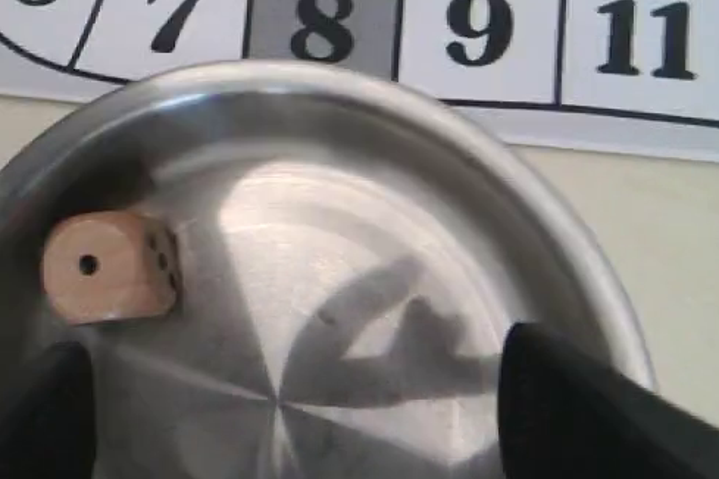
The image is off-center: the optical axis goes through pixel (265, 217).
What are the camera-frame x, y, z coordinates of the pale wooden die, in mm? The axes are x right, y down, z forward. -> (-42, 12, 193)
